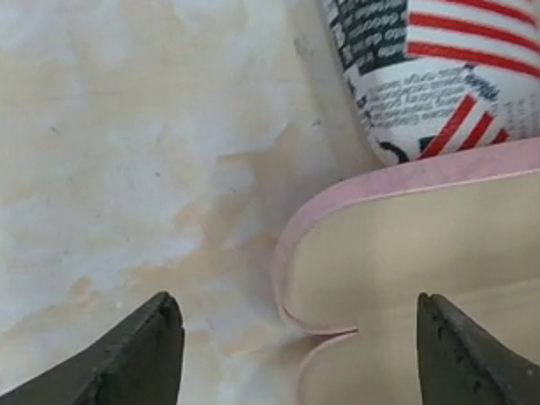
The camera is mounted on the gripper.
Guess how far the surface at 386,279 is from the lens. Answer in a sentence.
The surface at 386,279 has a depth from the camera of 0.220 meters.
Let me know the depth of the surface at 248,229. Answer in a sentence.
The surface at 248,229 has a depth from the camera of 0.215 meters.
How far does the camera sit from the surface at 36,85? Answer in a sentence.
The range from the camera to the surface at 36,85 is 0.208 meters.
Estimate the distance that separates the surface at 248,229 and the surface at 243,391. Answer in a sentence.
The Euclidean distance from the surface at 248,229 to the surface at 243,391 measures 0.050 meters.
Who's closer to the camera, the surface at 243,391 or the surface at 178,321? Answer in a sentence.
Looking at the surface at 243,391 and the surface at 178,321, the camera sits closer to the surface at 178,321.
More than 0.087 meters between the camera and the surface at 275,282? Write 1 for yes and 0 for no.
1
